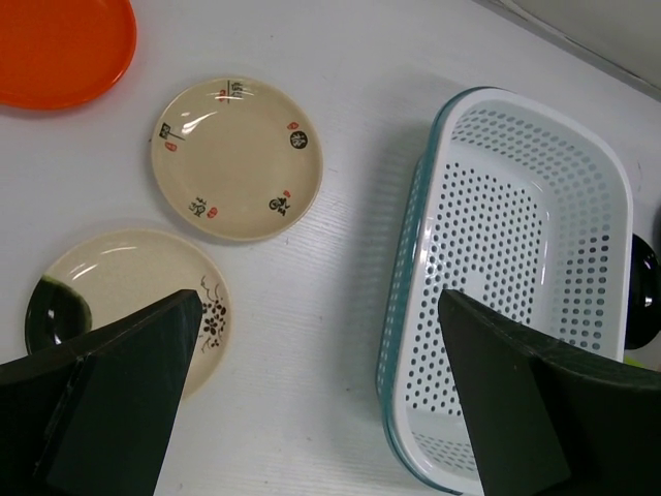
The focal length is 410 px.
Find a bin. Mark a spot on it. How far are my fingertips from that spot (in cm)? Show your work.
Where the fingertips would meet: at (317, 298), depth ~ 14.9 cm
Bin: at (517, 280), depth ~ 45.8 cm
Ahead = object depth - fingertip depth = 45.8 - 14.9 = 30.9 cm
Right of the fingertips ~ 21.6 cm
Down from the fingertips ~ 1.4 cm
Straight-line distance = sqrt(ahead**2 + right**2 + down**2) = sqrt(30.9**2 + 21.6**2 + 1.4**2) = 37.7 cm
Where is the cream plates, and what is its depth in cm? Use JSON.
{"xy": [124, 280], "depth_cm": 33.3}
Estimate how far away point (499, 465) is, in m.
0.099
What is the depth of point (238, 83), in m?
0.371
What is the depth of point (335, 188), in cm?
40.5
